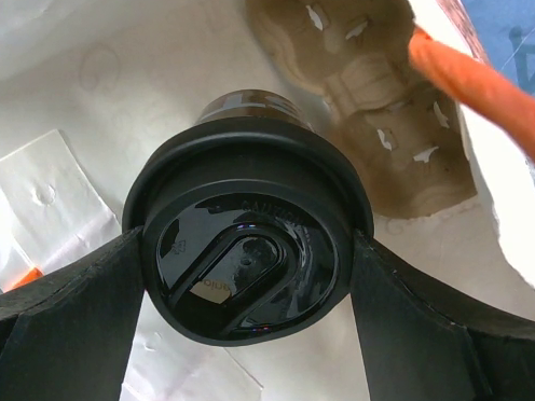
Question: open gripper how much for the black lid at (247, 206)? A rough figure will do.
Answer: 3 inches

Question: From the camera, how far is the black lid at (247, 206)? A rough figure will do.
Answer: 5 inches

